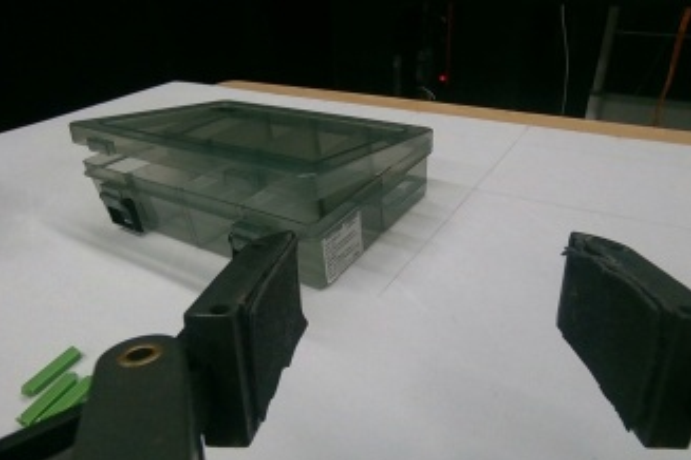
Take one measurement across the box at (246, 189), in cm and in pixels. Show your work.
Physical size ≈ 20.6 cm
Endpoints: (88, 167), (404, 211)
Size in the image = √((404 - 88)² + (211 - 167)²) = 319 px
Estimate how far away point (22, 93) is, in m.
0.832
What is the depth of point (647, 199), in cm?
31.7
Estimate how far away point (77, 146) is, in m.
0.442
